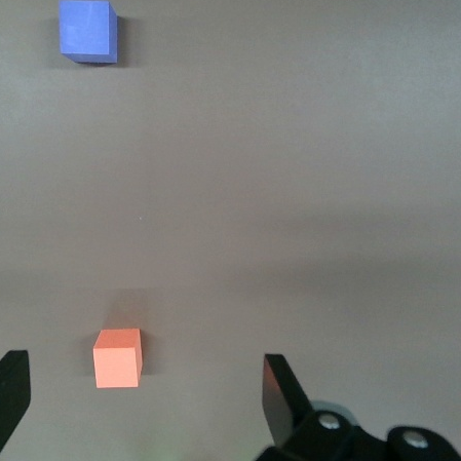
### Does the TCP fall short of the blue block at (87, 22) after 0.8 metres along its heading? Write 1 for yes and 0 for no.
0

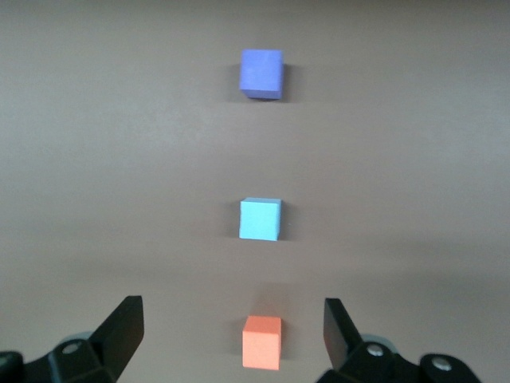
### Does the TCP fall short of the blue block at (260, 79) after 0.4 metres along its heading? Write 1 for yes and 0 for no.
0

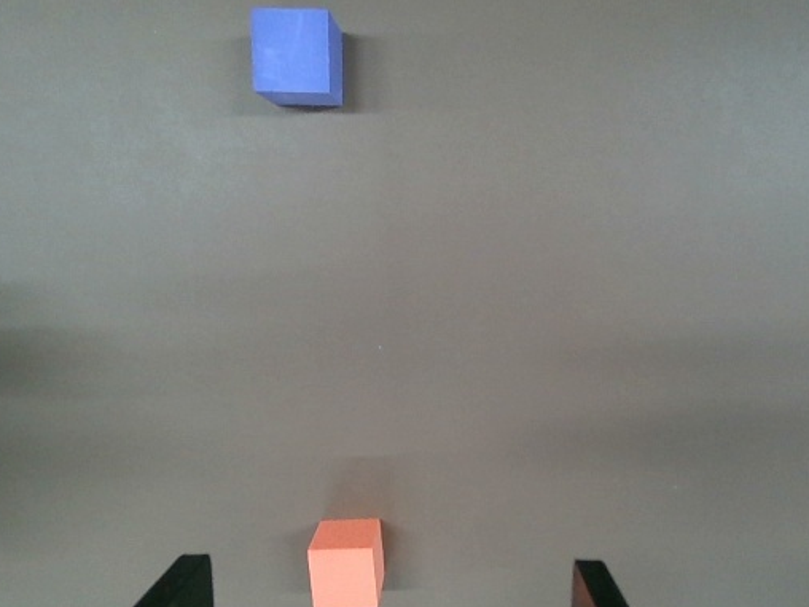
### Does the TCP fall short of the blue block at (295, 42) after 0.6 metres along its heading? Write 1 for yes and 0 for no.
0

